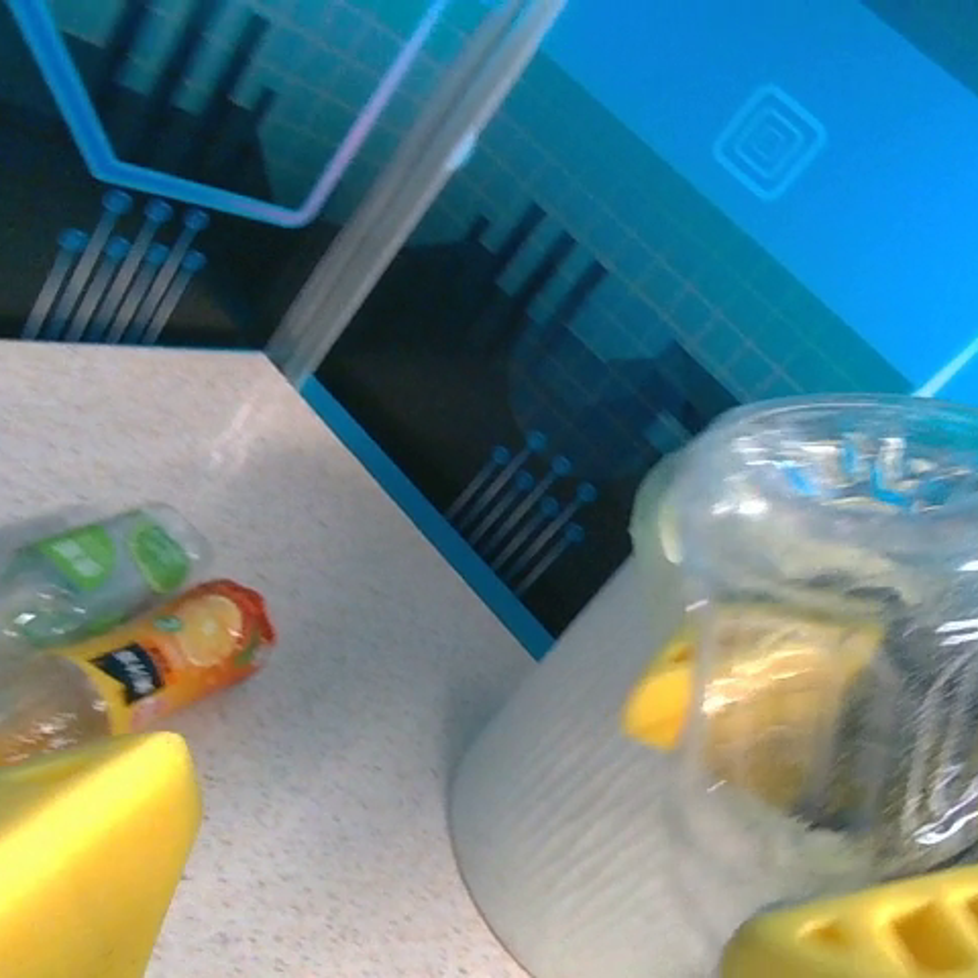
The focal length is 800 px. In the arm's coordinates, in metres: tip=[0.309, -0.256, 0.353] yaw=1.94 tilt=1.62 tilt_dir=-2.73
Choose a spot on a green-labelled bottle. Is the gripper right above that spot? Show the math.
Green-labelled bottle: pixel (78, 571)
Where the gripper would land: below the picture
Offset right in the picture ≈ -0.129 m
Offset up in the picture ≈ 0.288 m
Picture right, in the arm's axes = (cos(yaw), sin(yaw)) = (cos(1.94), sin(1.94)) = (-0.361, 0.933)
Picture up, in the arm's axes = (-sin(yaw), cos(yaw)) = (-0.933, -0.361)
Move = offset right · picture right + offset up · picture up = -0.129 · (-0.361, 0.933) + 0.288 · (-0.933, -0.361) = (-0.222, -0.224) m
New position = tip + move = (0.309, -0.256) + (-0.222, -0.224) = (0.087, -0.480) m
Distance to move = √((-0.222)² + (-0.224)²) = 0.315 m
Lined up (within 0.02 m)? 0.315 ≥ 0.02, so no
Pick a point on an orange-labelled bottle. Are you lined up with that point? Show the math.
Orange-labelled bottle: pixel (139, 673)
Where the gripper would land: below the picture
Offset right in the picture ≈ -0.071 m
Offset up in the picture ≈ 0.247 m
Picture right, in the arm's axes = (cos(yaw), sin(yaw)) = (cos(1.94), sin(1.94)) = (-0.361, 0.933)
Picture up, in the arm's axes = (-sin(yaw), cos(yaw)) = (-0.933, -0.361)
Move = offset right · picture right + offset up · picture up = -0.071 · (-0.361, 0.933) + 0.247 · (-0.933, -0.361) = (-0.205, -0.155) m
New position = tip + move = (0.309, -0.256) + (-0.205, -0.155) = (0.104, -0.411) m
Distance to move = √((-0.205)² + (-0.155)²) = 0.257 m
Lined up (within 0.02 m)? 0.257 ≥ 0.02, so no
